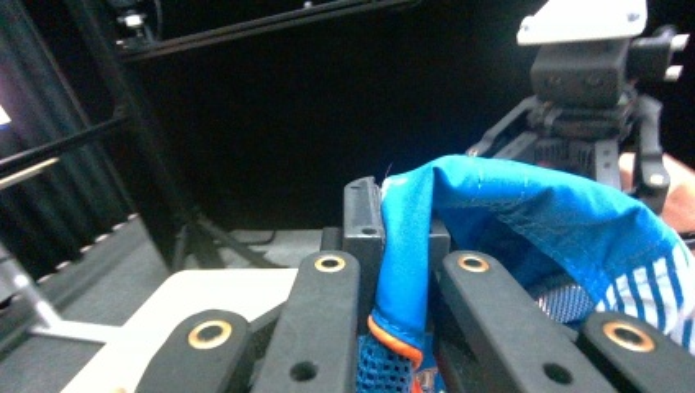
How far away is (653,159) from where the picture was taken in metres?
0.173

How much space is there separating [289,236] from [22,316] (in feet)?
4.260

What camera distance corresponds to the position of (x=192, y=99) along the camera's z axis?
4.805ft

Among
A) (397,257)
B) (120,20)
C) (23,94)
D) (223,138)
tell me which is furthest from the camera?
(23,94)

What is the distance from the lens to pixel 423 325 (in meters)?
0.079

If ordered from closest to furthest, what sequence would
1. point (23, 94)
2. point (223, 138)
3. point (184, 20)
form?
point (184, 20) < point (223, 138) < point (23, 94)

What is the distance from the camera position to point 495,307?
2.40 inches

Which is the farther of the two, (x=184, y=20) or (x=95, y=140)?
(x=184, y=20)

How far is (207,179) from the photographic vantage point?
1630 millimetres

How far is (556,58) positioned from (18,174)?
4.395ft

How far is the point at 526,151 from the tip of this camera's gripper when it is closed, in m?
0.148

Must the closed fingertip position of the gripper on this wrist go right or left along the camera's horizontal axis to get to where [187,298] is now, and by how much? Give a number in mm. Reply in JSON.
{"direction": "left", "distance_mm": 271}

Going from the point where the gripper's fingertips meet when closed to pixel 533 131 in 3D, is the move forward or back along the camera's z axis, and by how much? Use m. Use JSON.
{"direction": "forward", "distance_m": 0.110}

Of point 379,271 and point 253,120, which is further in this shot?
point 253,120

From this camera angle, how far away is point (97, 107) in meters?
1.283

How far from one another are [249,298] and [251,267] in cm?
116.9

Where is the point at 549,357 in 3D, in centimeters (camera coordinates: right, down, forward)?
(2.9, 2.3, 5.0)

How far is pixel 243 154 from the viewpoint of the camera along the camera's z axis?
5.091 ft

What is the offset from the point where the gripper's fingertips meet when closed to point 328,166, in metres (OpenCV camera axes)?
(-0.089, -0.137, 1.374)

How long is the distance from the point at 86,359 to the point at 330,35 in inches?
59.46

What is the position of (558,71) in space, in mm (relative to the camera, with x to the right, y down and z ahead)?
(121, -73, 204)

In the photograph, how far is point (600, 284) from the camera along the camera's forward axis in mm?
102

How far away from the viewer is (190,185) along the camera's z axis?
5.051 feet

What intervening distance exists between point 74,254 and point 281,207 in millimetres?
1360

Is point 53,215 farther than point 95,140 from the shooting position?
Yes

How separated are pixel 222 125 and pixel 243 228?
1.775ft

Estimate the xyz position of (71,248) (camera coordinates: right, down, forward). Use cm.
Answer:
(-158.4, 29.2, 202.2)
